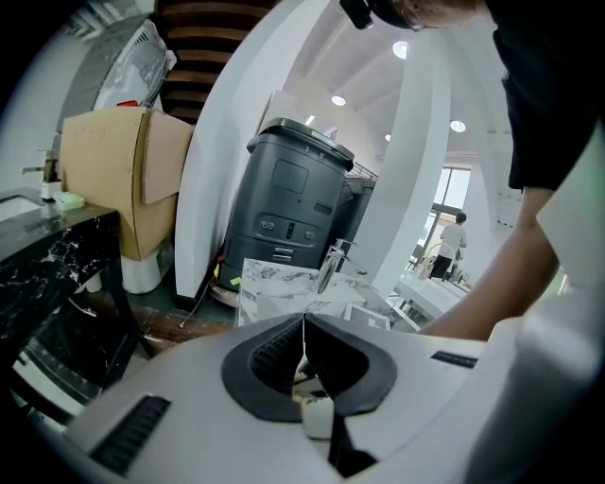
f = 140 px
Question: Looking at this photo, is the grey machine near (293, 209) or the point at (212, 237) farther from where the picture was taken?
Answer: The point at (212, 237)

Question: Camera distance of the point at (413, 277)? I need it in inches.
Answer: 35.9 in

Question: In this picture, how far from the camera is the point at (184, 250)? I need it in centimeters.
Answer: 52.0 cm

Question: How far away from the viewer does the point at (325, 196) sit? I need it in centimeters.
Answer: 72.2 cm

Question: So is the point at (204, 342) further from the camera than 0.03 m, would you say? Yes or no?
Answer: Yes

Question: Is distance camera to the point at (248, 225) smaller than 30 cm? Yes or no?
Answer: No

